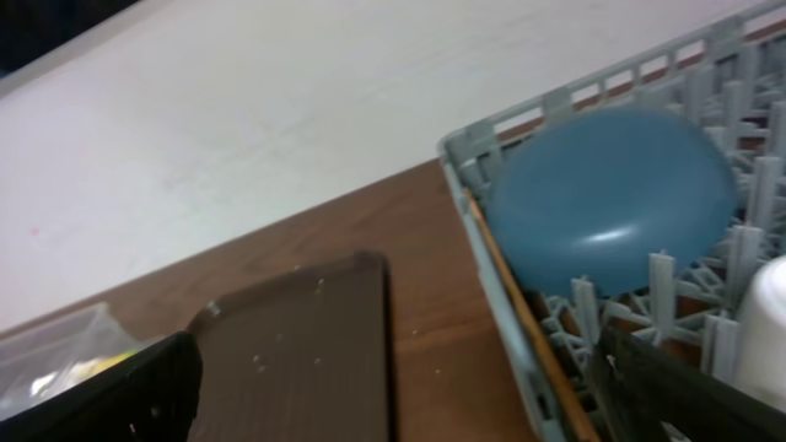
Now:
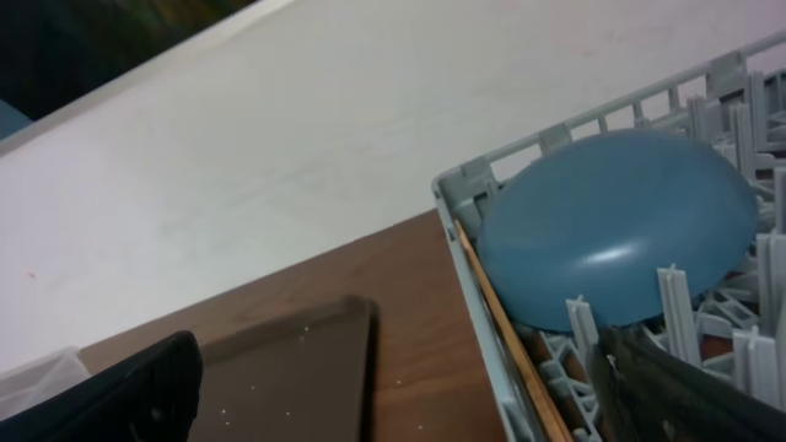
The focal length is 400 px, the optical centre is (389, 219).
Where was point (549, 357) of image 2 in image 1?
[548, 315]
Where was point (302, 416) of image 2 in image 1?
[330, 362]
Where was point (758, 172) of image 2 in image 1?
[739, 140]
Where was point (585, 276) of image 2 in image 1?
[585, 254]
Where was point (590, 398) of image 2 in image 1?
[582, 350]
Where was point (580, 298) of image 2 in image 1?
[584, 278]
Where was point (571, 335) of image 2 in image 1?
[569, 300]
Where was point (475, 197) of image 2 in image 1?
[478, 156]
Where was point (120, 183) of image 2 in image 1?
[115, 139]
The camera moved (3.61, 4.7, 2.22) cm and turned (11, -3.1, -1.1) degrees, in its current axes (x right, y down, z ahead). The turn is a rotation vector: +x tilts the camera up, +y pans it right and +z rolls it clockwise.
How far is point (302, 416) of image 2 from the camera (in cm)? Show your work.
Match in image 1: (330, 362)
Lens distortion: small
With the camera's turn undone = (330, 362) rotated by (-11, 3.1, 1.1) degrees = (344, 454)
Parallax in x = 344 − 302 = 42 px
Pixels from centre = 344 − 389 = -45 px
Depth = (focal length × move right − pixels from centre × move ahead) ÷ parallax = (400 × 3.61 − (-45) × 2.22) ÷ 42 = (1444 − (-99.9)) ÷ 42 = 1543.9 ÷ 42 = 36.8 cm
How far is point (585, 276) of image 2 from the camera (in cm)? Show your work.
Match in image 1: (585, 254)
Lens distortion: small
With the camera's turn undone = (585, 254) rotated by (-11, 3.1, 1.1) degrees = (619, 340)
Parallax in y = 340 − 276 = 64 px
Pixels from centre = 340 − 219 = 121 px
Depth = (focal length × move down − pixels from centre × move ahead) ÷ parallax = (400 × 4.7 − 121 × 2.22) ÷ 64 = (1880 − 268.62) ÷ 64 = 1611.38 ÷ 64 = 25.2 cm
